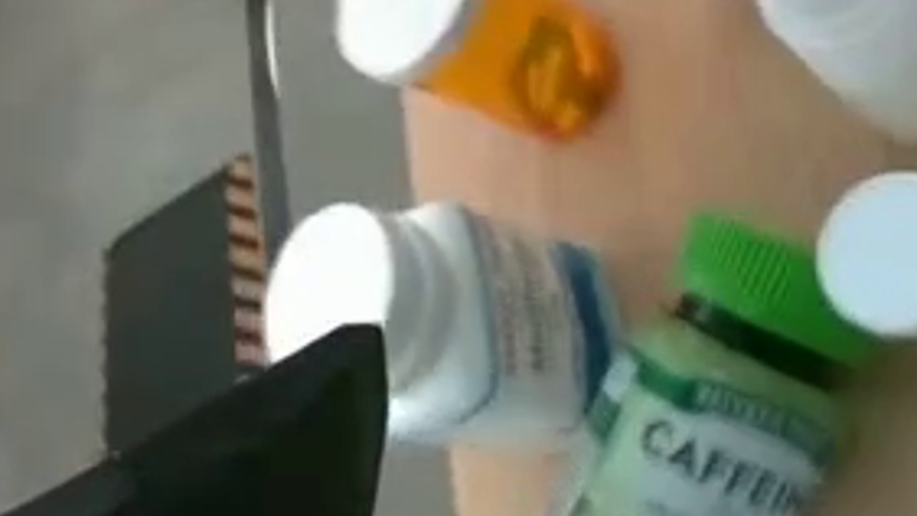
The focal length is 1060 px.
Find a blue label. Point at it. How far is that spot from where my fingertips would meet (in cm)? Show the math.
Where the fingertips would meet: pixel (688, 370), depth ≈ 11.0 cm
Blue label: pixel (543, 321), depth ≈ 23.7 cm
Ahead = object depth − fingertip depth = 23.7 − 11.0 = 12.7 cm
Right of the fingertips ≈ -2.1 cm
Down from the fingertips ≈ 1.1 cm
Total distance = √(ahead² + right² + down²) = √(12.7² + (-2.1)² + 1.1²) = 12.9 cm
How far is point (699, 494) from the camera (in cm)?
19.6
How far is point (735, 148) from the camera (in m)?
0.263
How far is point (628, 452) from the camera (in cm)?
20.3
